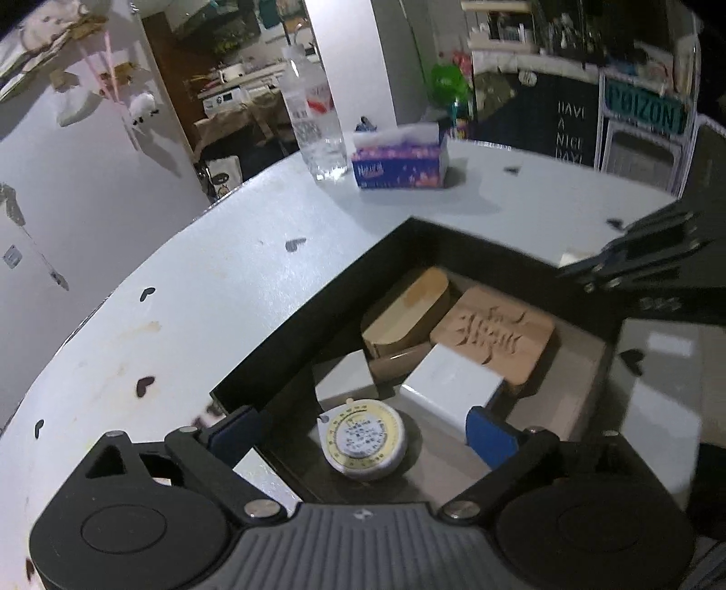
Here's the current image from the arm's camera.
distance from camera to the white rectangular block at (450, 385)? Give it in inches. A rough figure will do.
I'd say 8 inches.
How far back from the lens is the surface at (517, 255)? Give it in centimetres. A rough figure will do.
Close to 20 centimetres.
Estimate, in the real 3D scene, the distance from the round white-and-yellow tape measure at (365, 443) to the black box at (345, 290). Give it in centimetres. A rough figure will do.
Around 10 centimetres.
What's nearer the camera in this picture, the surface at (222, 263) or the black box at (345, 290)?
The black box at (345, 290) is nearer the lens.
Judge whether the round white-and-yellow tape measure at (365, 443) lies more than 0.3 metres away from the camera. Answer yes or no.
no
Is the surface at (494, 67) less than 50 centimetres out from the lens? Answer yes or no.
no
